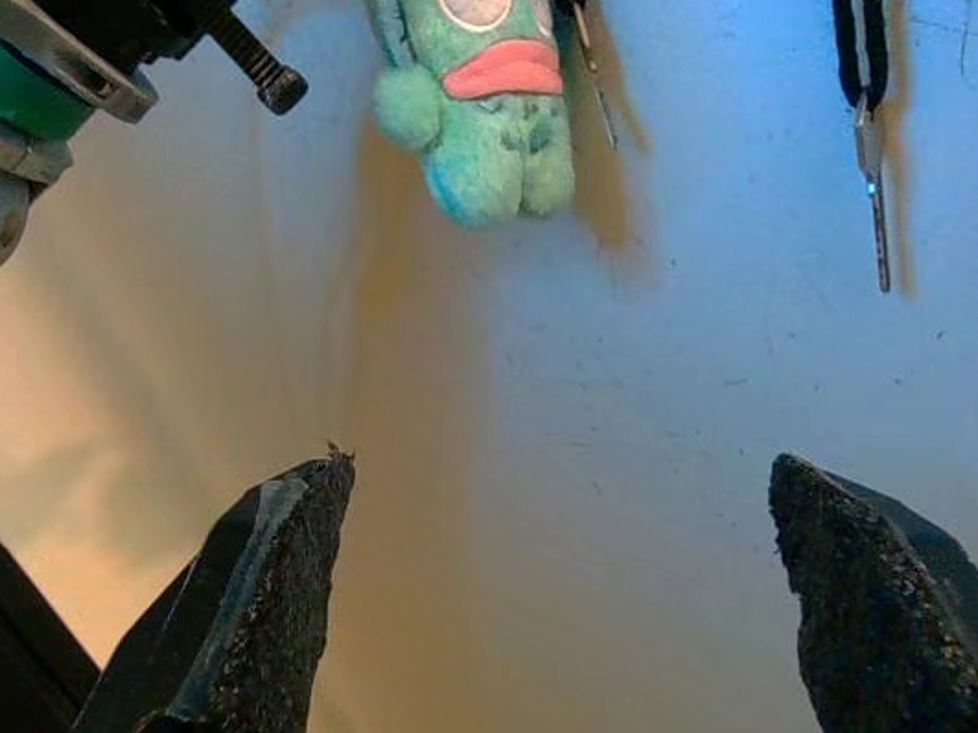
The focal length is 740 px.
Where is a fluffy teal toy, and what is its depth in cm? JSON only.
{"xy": [470, 87], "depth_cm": 21.4}
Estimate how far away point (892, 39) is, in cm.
17.3
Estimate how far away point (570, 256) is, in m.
0.270
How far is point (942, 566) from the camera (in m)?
0.081
